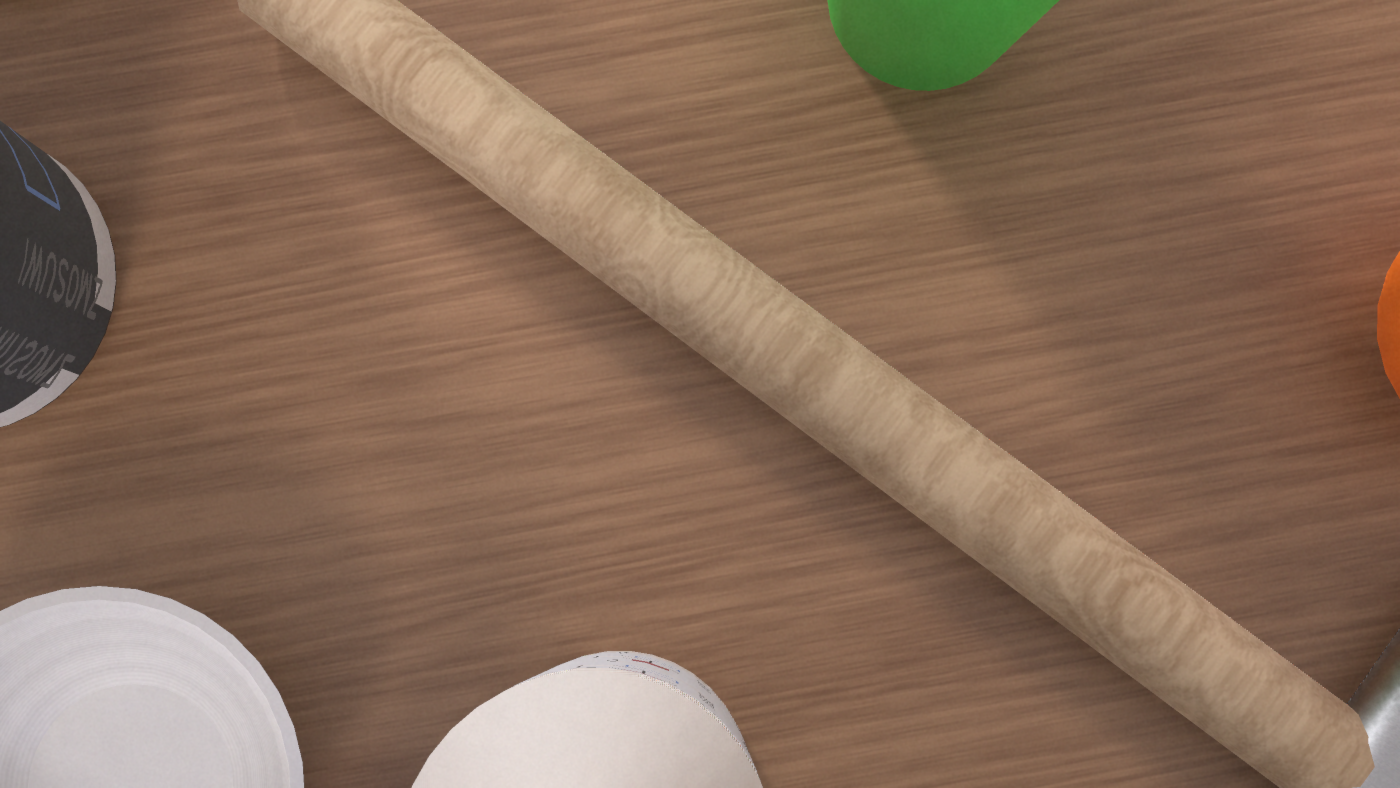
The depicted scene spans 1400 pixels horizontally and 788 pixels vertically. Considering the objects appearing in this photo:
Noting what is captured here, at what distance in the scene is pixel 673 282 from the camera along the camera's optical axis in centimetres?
41.0

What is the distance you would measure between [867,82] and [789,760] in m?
0.17

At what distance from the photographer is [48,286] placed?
0.39 meters

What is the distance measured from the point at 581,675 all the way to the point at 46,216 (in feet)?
0.58

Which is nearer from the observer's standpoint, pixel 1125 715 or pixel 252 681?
pixel 252 681

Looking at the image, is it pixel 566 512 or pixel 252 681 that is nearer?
pixel 252 681

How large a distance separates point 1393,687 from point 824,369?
0.15 metres

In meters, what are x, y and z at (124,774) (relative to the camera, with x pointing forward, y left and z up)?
(0.416, 0.135, -0.089)

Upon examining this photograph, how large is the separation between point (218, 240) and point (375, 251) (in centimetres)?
3.9

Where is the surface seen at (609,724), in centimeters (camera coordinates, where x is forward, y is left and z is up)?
(27.3, 1.4, -5.1)

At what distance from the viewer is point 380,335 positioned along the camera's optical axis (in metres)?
0.43

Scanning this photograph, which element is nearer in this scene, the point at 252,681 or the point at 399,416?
the point at 252,681

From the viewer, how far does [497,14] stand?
44.3 centimetres

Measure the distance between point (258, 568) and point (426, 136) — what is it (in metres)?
0.11

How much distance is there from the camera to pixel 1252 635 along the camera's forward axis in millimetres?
409

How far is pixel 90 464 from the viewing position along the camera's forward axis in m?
0.43

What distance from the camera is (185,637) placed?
1.329 feet

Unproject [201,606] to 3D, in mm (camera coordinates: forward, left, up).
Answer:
(425, 120, -51)

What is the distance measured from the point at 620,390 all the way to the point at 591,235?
0.136 feet

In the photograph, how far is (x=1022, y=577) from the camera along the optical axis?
1.336 feet

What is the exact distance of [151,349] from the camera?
1.419 ft
